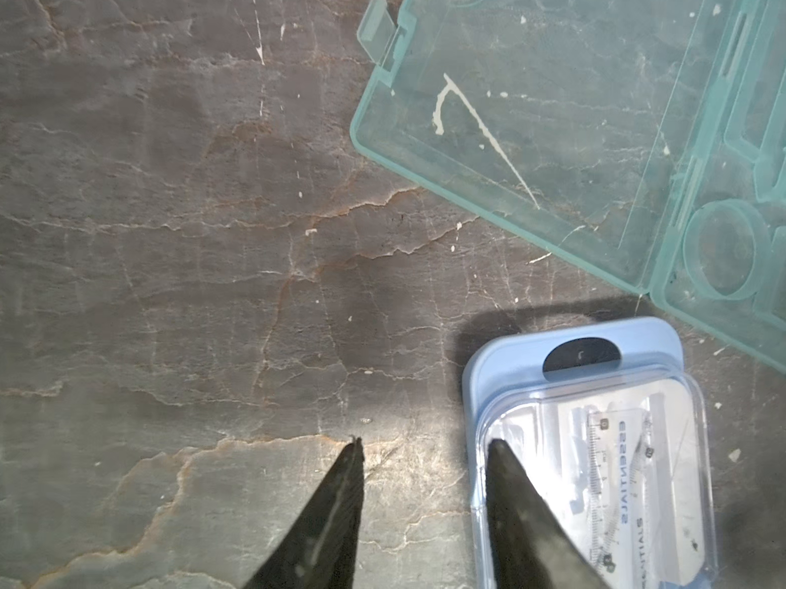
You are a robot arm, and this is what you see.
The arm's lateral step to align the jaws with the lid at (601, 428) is 7 centimeters right.
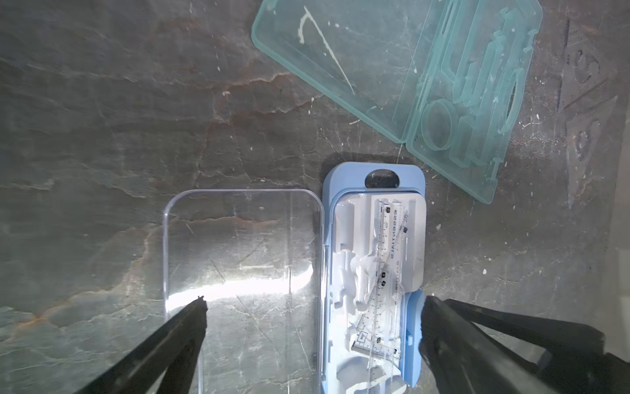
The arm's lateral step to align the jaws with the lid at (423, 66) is 11 centimeters right.
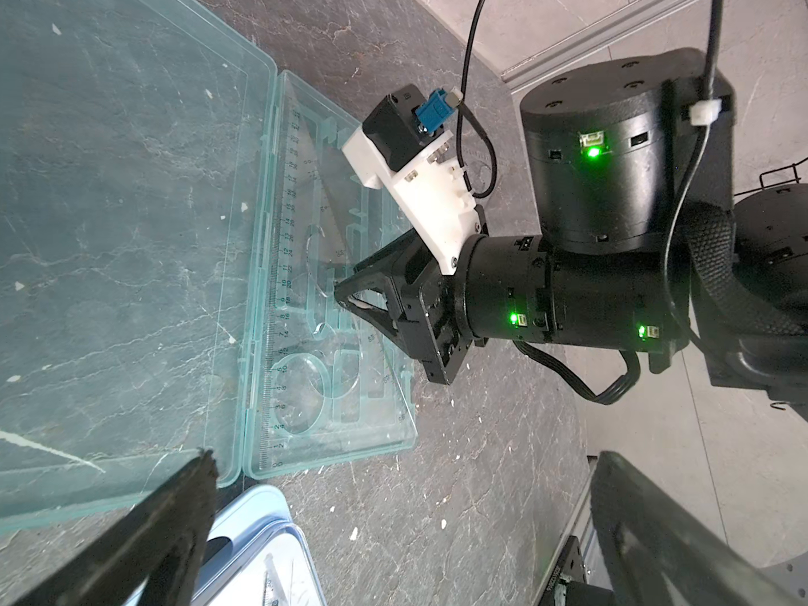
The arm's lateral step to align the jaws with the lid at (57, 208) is 15 centimeters left.
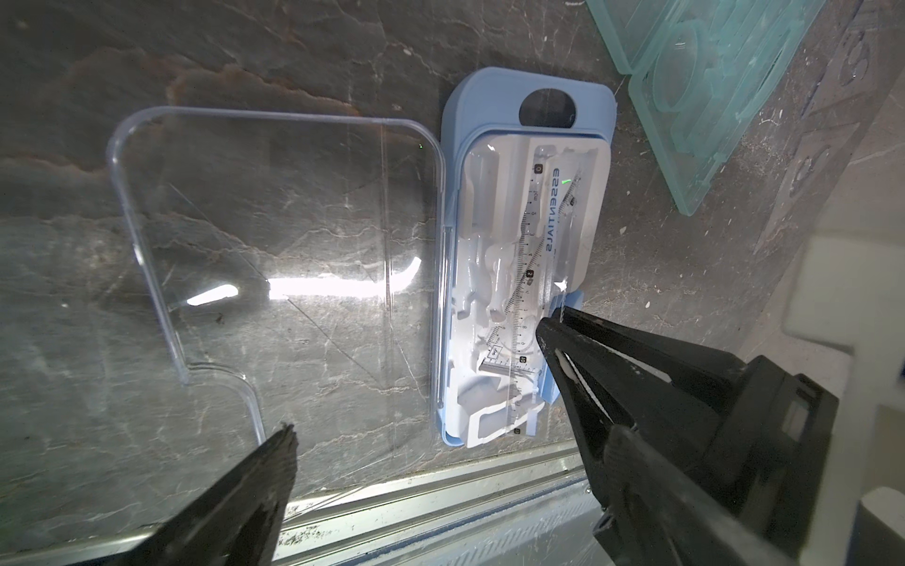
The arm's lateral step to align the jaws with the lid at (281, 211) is 6 centimeters left.
